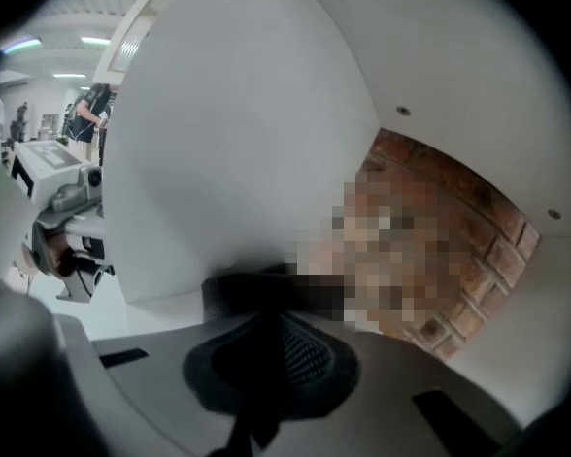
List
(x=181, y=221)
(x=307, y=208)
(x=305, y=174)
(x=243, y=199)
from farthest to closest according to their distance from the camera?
(x=307, y=208), (x=305, y=174), (x=243, y=199), (x=181, y=221)

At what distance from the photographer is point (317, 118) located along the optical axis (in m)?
0.092

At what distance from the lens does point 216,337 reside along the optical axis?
0.184 ft

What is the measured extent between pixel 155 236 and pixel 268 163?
80 mm

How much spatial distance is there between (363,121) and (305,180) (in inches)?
3.92

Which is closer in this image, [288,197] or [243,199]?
[243,199]

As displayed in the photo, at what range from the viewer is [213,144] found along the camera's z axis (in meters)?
0.061

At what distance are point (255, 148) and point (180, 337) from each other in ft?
0.348

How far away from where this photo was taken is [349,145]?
0.135 meters

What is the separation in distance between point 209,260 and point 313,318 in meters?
0.083

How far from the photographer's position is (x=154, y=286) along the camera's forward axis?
75 mm

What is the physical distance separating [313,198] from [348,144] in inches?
2.67

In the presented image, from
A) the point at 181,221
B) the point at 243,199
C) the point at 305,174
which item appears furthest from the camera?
the point at 305,174

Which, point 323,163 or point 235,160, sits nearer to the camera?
point 235,160

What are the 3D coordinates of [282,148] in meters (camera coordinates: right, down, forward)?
(-0.002, -0.052, 0.089)

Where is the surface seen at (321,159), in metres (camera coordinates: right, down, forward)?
(0.032, -0.060, 0.121)

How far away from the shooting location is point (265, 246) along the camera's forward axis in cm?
13.9

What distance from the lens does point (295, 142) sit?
9.3cm

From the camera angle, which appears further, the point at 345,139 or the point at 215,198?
the point at 345,139

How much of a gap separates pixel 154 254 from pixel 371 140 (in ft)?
0.810

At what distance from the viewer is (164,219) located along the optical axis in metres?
0.064

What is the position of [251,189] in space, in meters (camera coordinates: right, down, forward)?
(-0.022, -0.025, 0.092)

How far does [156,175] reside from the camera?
2.01 inches
